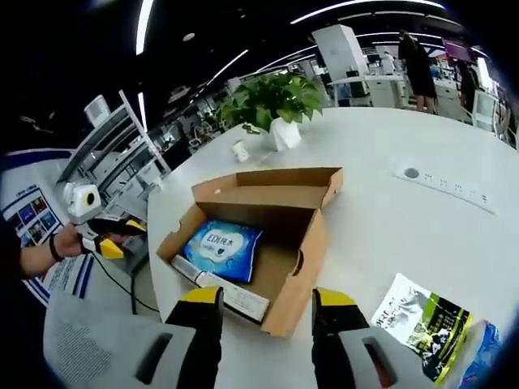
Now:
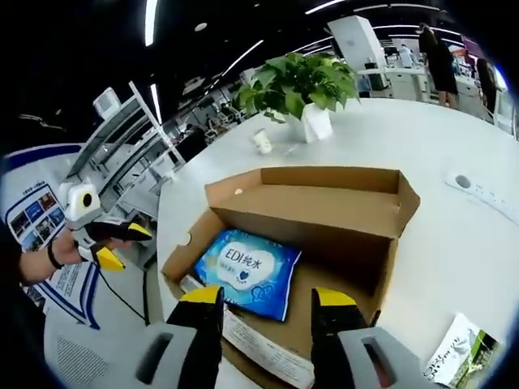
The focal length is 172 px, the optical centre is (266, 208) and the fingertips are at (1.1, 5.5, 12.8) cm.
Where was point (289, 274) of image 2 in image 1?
[253, 246]
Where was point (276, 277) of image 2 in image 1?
[243, 250]
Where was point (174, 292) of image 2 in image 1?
[168, 266]
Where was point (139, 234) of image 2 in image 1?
[134, 229]
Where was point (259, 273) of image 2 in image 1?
[232, 249]
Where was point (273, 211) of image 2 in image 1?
[241, 201]
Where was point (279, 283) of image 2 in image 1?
[245, 254]
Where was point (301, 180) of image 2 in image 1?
[268, 181]
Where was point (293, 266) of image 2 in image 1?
[255, 241]
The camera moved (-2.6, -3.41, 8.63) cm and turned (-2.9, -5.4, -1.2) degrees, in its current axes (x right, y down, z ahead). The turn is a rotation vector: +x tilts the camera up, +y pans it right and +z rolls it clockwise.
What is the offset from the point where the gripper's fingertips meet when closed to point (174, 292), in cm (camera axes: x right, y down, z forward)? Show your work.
Match in image 1: (168, 266)
Lens distortion: too large to triangulate
Estimated depth ≈ 19.8 cm
Right of the camera ≈ -13.1 cm
Down from the camera ≈ 12.0 cm
From the fingertips = (right, down, depth) - fingertips = (-13.1, 12.0, 19.8) - (1.1, 5.5, 12.8) = (-14.2, 6.5, 7.0) cm
Between the fingers? no
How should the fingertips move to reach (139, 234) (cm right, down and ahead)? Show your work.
Match in image 1: (134, 229)
Lens distortion: too large to triangulate
Estimated depth ≈ 23.0 cm
Right of the camera ≈ -21.7 cm
Down from the camera ≈ 4.4 cm
From the fingertips = (right, down, depth) - fingertips = (-21.7, 4.4, 23.0) - (1.1, 5.5, 12.8) = (-22.8, -1.1, 10.2) cm
Between the fingers? no
